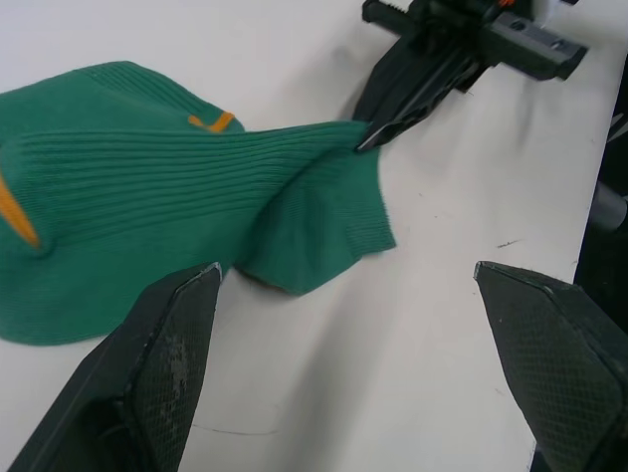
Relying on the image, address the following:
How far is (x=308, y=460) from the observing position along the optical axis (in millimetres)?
153

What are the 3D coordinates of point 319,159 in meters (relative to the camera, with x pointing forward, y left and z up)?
(0.185, -0.003, 0.036)

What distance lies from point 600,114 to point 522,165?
0.10m

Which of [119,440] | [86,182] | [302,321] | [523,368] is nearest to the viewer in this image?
[119,440]

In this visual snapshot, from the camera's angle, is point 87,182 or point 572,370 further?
point 87,182

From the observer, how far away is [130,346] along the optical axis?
6.2cm

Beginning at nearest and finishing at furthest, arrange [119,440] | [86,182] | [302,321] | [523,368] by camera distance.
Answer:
[119,440] < [523,368] < [86,182] < [302,321]

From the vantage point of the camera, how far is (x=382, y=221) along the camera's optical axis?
199 millimetres

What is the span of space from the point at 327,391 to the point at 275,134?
11.1 centimetres

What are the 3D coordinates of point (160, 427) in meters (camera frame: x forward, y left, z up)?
(0.064, 0.025, -0.032)

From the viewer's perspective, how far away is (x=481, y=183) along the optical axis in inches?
9.33

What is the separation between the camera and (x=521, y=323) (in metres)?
0.08

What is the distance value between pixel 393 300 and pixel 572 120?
21.0 centimetres

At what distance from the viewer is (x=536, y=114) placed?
0.914ft

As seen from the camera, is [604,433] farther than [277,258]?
No

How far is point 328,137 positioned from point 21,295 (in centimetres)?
13.2

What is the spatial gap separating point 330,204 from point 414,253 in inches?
2.04

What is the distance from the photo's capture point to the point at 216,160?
5.88 inches

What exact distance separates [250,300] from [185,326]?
0.10 metres

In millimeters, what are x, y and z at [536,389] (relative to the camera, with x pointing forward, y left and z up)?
(75, -43, -30)

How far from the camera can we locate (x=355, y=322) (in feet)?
0.61

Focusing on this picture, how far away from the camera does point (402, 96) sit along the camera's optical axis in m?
0.19

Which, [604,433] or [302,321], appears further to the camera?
[302,321]
